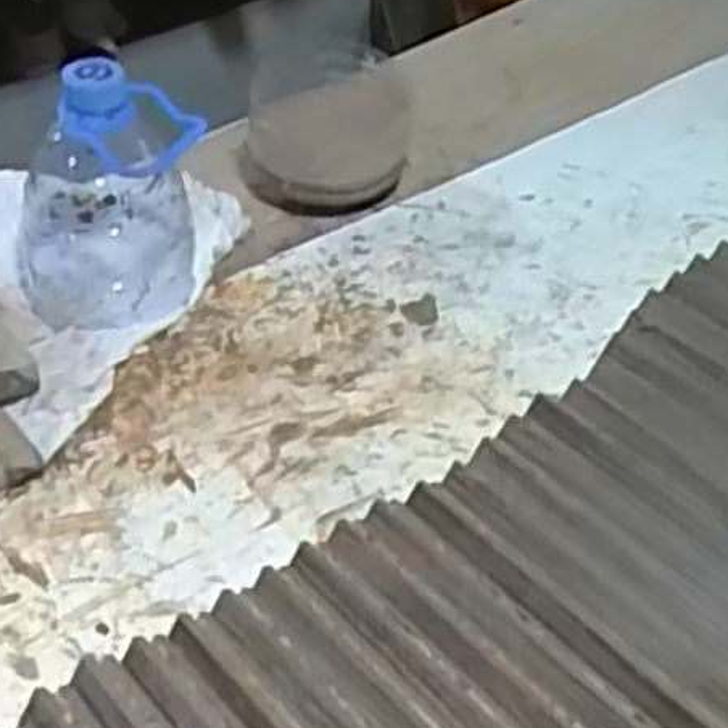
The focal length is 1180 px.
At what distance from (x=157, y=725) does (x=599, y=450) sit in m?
0.225

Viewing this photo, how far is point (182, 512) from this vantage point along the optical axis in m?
0.544

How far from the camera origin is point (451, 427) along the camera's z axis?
591mm

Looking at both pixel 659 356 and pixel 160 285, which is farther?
pixel 160 285

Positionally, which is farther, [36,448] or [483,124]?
[483,124]

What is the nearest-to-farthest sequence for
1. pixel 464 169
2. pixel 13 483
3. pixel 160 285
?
pixel 13 483, pixel 160 285, pixel 464 169

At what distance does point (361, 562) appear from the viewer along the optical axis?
1.517 feet

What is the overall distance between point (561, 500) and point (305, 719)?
0.482ft

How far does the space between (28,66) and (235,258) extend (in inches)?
45.25

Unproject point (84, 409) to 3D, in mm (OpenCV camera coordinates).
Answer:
(-142, 23, 596)

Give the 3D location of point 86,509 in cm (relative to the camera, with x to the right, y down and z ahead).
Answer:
(-12.9, 6.8, 54.6)

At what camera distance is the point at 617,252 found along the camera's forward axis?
0.702 m

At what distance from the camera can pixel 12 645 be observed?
0.490 meters

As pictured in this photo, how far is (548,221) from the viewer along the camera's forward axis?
72.9 centimetres

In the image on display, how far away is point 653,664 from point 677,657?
10 mm

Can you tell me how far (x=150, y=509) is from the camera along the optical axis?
0.545 metres

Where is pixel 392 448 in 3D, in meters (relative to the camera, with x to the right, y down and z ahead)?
(0.014, 0.042, 0.579)

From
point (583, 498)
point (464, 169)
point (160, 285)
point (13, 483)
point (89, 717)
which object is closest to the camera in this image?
point (89, 717)

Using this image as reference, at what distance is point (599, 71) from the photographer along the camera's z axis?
34.90 inches

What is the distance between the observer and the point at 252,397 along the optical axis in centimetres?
60.7

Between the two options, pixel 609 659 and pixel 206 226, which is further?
pixel 206 226

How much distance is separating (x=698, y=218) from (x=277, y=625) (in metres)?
0.414

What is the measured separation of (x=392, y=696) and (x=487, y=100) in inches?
20.90
